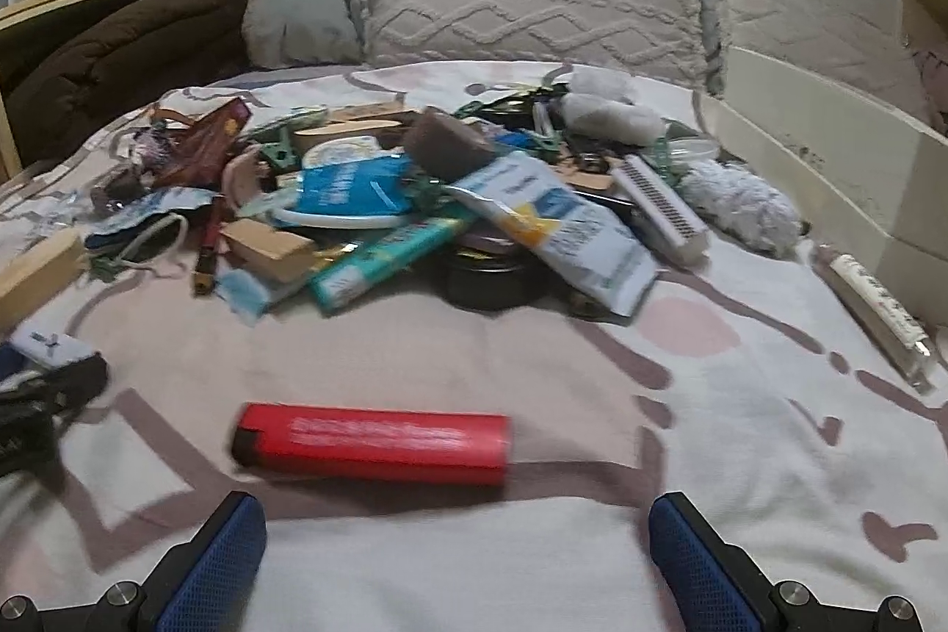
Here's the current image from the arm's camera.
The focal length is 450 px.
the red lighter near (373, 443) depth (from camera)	11.3 cm
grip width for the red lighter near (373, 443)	1.9 cm
